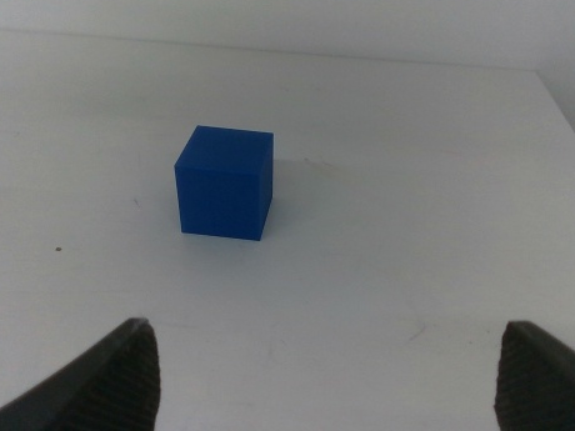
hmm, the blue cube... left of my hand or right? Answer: Hmm, left.
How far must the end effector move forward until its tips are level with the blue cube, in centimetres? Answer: 22.4cm from the fingertips.
